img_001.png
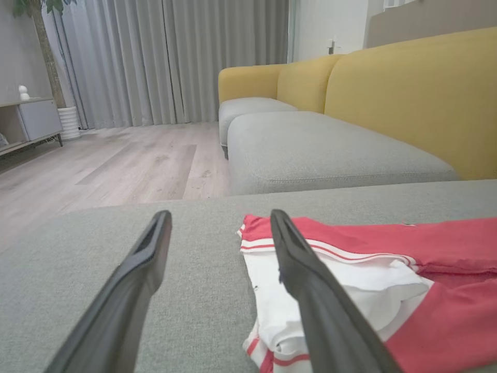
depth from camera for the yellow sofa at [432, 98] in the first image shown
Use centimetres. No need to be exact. 82
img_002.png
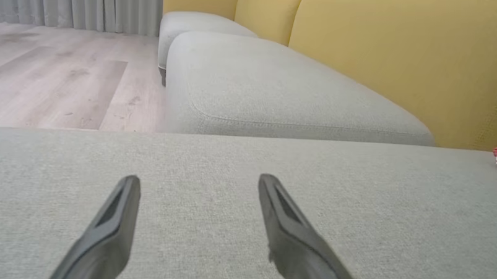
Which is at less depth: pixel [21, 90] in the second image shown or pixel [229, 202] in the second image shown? pixel [229, 202] in the second image shown
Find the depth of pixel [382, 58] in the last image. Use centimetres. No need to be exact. 97
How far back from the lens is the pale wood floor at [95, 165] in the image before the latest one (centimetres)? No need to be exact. 183
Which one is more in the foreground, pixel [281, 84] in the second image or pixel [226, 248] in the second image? pixel [226, 248] in the second image
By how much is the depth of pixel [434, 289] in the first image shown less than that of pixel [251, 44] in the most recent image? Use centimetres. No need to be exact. 98
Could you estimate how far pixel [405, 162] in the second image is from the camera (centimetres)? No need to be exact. 40
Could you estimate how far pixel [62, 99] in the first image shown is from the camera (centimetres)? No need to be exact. 272
